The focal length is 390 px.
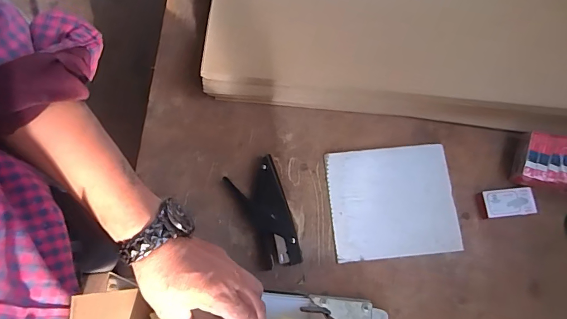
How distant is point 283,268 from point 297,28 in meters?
0.33

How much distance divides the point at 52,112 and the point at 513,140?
0.60 metres

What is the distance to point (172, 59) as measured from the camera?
607 millimetres

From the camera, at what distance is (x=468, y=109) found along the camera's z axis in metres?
0.55

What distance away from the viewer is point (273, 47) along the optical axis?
0.54 m

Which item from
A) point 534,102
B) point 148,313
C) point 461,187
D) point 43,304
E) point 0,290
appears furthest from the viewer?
point 461,187

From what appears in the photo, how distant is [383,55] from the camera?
547 millimetres

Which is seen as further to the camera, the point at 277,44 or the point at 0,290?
the point at 277,44

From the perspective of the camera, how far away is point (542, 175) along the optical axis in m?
0.54

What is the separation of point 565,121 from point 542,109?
55mm

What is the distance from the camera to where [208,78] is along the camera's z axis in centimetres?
54.1

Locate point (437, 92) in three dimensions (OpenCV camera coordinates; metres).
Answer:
(0.205, -0.089, 0.522)

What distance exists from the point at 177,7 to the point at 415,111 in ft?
1.35

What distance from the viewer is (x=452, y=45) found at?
54.9 centimetres

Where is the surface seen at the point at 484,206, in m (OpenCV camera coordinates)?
(0.283, 0.066, 0.554)

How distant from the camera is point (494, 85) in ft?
1.72

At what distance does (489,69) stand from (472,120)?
3.17 inches

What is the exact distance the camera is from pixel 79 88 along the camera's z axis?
323 millimetres

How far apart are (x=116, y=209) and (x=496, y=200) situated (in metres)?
0.49

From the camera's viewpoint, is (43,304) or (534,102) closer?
(43,304)

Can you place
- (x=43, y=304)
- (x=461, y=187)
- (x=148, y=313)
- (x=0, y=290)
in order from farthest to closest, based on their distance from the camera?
(x=461, y=187)
(x=148, y=313)
(x=43, y=304)
(x=0, y=290)

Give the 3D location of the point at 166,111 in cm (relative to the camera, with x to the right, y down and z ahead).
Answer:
(-17.4, -7.1, 58.4)

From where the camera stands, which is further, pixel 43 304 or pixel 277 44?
pixel 277 44
